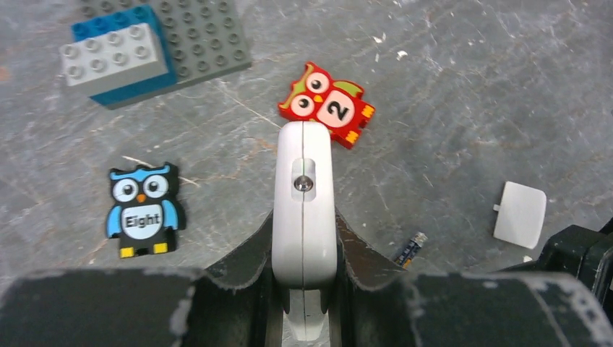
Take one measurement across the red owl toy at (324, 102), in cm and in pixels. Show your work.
Real span ≈ 6.7 cm
Edge pixels: (291, 86), (366, 123)
Span in the image = sqrt((366 - 291)^2 + (123 - 86)^2) = 84 px
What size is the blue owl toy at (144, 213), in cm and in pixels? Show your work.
Real span ≈ 6.7 cm
Edge pixels: (138, 165), (149, 253)
Span in the image = sqrt((149 - 138)^2 + (253 - 165)^2) = 89 px
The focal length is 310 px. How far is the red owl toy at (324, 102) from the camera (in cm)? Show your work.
Depth = focal length * real span / span in the image = 310 * 6.7 / 84 = 24.7 cm
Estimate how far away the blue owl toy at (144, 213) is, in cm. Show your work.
Depth = focal length * real span / span in the image = 310 * 6.7 / 89 = 23.3 cm
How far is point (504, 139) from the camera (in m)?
0.27
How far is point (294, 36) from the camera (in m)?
0.28
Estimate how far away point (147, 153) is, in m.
0.26
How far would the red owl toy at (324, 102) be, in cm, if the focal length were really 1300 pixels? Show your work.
Depth = focal length * real span / span in the image = 1300 * 6.7 / 84 = 103.7 cm
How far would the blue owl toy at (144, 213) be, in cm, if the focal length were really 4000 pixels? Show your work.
Depth = focal length * real span / span in the image = 4000 * 6.7 / 89 = 301.1 cm
